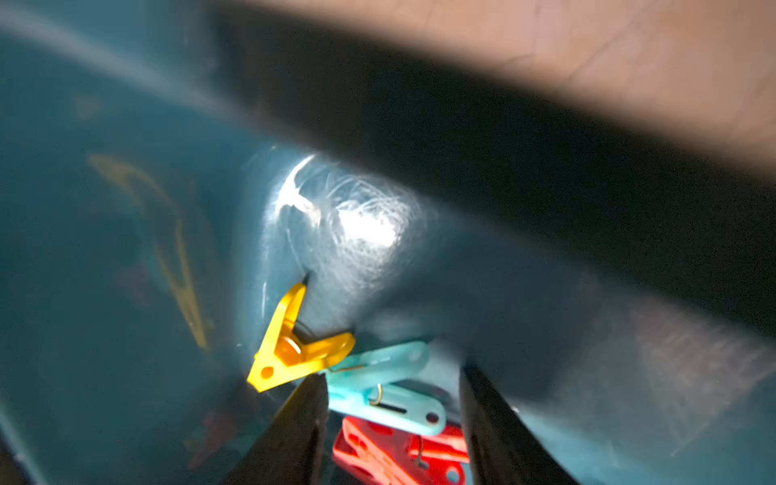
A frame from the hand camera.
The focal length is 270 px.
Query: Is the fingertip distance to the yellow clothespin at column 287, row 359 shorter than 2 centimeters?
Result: No.
